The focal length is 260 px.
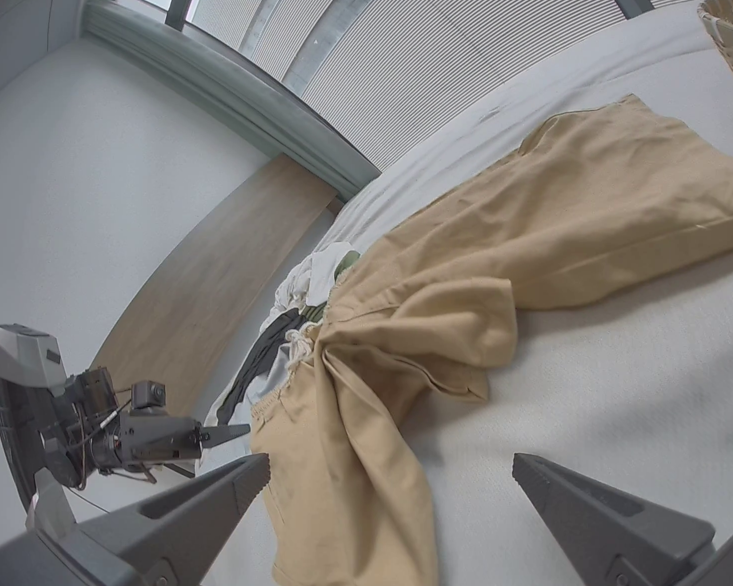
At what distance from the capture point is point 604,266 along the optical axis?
0.09 m

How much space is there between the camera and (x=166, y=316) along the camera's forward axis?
81.8 cm

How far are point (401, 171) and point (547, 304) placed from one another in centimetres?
81.5

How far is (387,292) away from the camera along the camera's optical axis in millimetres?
229

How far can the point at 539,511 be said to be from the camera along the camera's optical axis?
5.4 cm

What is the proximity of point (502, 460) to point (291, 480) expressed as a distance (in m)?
0.20

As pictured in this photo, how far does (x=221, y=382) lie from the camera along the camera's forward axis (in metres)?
0.86

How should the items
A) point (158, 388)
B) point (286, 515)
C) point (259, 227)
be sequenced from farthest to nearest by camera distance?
1. point (259, 227)
2. point (158, 388)
3. point (286, 515)

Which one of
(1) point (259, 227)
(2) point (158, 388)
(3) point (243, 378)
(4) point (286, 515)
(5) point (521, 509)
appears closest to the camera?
(5) point (521, 509)

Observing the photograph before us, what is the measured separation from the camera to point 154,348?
0.76 m

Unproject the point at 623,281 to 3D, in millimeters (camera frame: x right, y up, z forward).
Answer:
(118, 10, 87)

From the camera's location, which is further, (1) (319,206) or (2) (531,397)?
(1) (319,206)

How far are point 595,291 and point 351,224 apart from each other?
2.501 feet

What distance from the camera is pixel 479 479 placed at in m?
0.10

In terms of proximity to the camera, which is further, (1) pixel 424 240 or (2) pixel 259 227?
(2) pixel 259 227

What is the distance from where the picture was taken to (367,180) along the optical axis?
1309 millimetres

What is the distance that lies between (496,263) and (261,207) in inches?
48.43

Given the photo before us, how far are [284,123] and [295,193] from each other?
0.36m

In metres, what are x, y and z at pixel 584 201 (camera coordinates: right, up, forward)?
(0.138, 0.064, 0.131)

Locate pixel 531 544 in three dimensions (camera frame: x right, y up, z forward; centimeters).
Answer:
(6.3, -9.6, 5.9)

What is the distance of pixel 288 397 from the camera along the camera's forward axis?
0.33m

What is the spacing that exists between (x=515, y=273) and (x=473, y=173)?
275mm

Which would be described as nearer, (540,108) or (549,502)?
(549,502)
